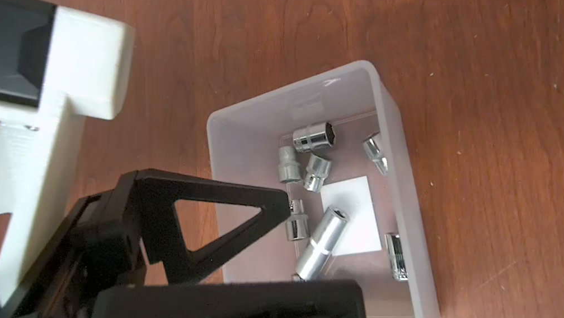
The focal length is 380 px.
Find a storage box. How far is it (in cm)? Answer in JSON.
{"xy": [248, 152], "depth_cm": 25.6}
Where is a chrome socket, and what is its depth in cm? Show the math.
Position in the image: (311, 138)
Edges: (292, 141), (334, 133)
Size in pixels = sqrt((334 - 292)^2 + (141 - 133)^2) = 43 px
True size ≈ 2.9 cm
Distance from the camera = focal length * true size / size in pixels = 380 * 2.9 / 43 = 25.6 cm
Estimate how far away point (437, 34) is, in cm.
23.6
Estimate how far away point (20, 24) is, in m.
0.115
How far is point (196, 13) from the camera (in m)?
0.345
